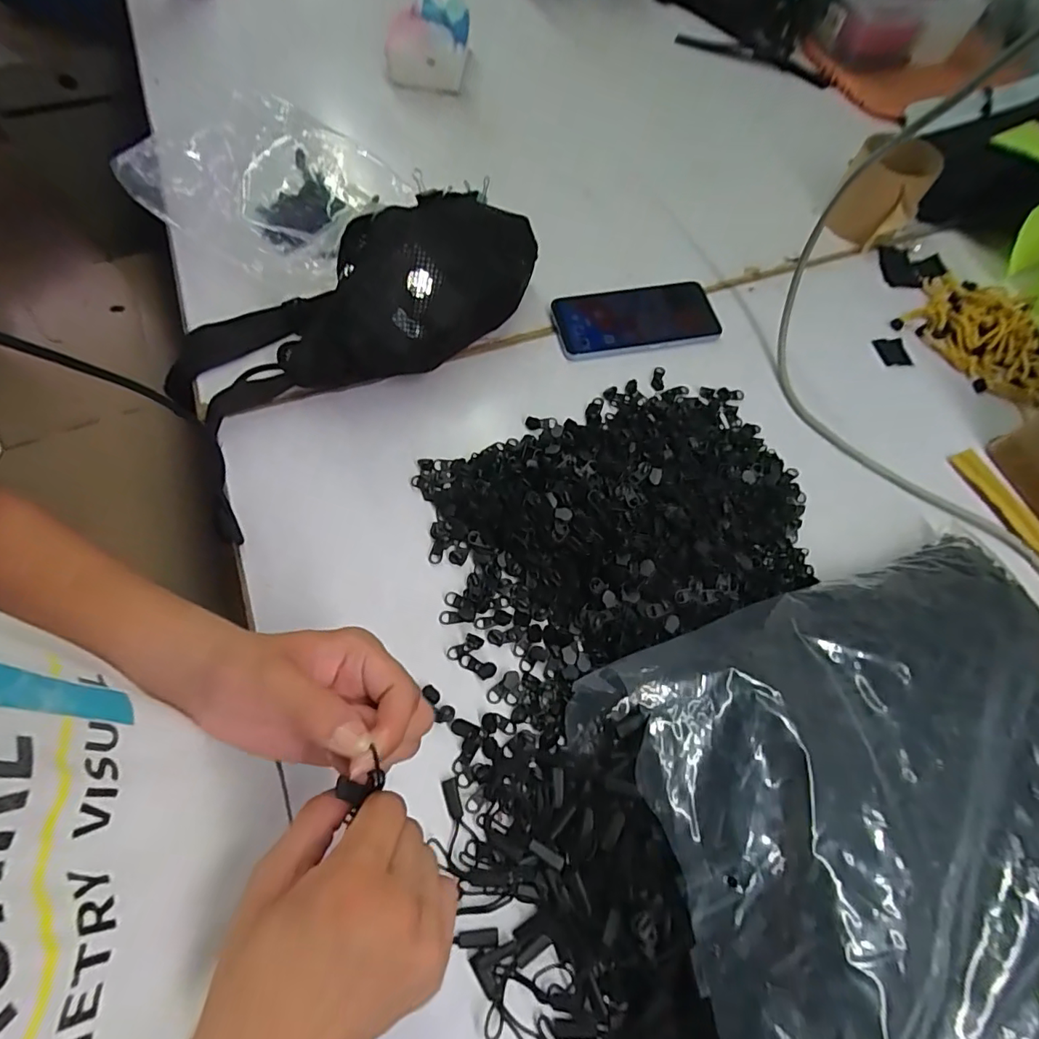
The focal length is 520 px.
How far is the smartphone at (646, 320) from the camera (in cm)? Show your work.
Edge pixels: (554, 330), (712, 306)
Real size across the line of sight ≈ 15.8 cm
Apparent size = sqrt((712 - 554)^2 + (330 - 306)^2) = 160 px
Depth = focal length * real size / apparent size = 520 * 15.8 / 160 = 51.4 cm
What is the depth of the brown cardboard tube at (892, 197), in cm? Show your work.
Edge pixels: (920, 139), (855, 246)
Real size across the line of sight ≈ 13.8 cm
Apparent size = sqrt((920 - 855)^2 + (246 - 139)^2) = 125 px
Depth = focal length * real size / apparent size = 520 * 13.8 / 125 = 57.4 cm
